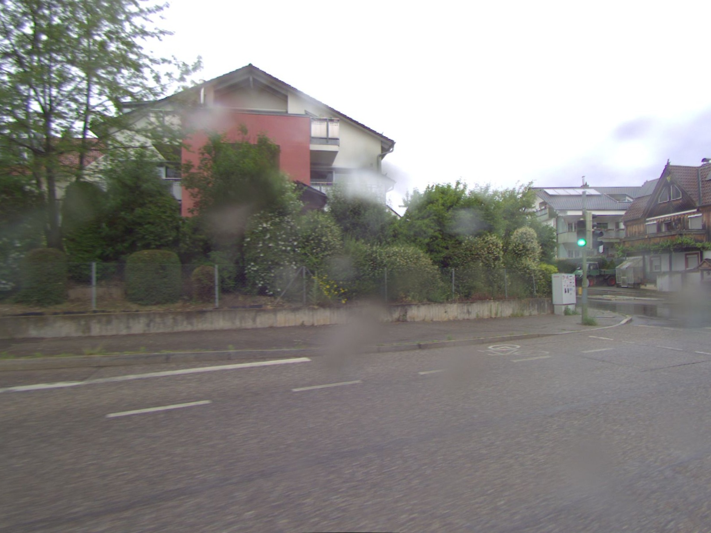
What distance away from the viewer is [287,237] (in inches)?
445

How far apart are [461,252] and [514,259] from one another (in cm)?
326

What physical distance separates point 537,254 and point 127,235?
1600 centimetres

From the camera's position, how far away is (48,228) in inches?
425

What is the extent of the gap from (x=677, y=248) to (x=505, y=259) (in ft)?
82.1

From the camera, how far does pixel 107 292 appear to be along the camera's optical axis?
9996 mm

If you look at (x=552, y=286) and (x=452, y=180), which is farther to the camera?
(x=552, y=286)

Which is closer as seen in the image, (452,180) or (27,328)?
(27,328)

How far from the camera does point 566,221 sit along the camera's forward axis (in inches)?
1915

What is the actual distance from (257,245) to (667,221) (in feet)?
114

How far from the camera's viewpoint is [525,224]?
61.7ft

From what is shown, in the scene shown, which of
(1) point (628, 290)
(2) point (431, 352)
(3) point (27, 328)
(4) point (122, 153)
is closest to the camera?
(2) point (431, 352)

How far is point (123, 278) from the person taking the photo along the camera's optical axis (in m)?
10.6

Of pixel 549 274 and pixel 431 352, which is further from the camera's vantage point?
pixel 549 274

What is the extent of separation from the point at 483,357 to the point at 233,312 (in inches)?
230

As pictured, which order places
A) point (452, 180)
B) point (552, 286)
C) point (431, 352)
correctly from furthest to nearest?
point (552, 286) > point (452, 180) > point (431, 352)

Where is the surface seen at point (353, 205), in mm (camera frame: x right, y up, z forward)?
(-64, 1793, 13408)

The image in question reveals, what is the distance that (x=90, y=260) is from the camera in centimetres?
1012

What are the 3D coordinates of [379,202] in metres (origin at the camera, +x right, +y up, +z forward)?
(0.78, 1.98, 14.08)

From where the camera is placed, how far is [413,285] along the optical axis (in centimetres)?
1341

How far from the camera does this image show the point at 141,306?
32.0ft

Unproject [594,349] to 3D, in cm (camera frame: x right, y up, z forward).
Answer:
(452, -151, 828)

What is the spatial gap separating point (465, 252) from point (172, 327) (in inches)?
361
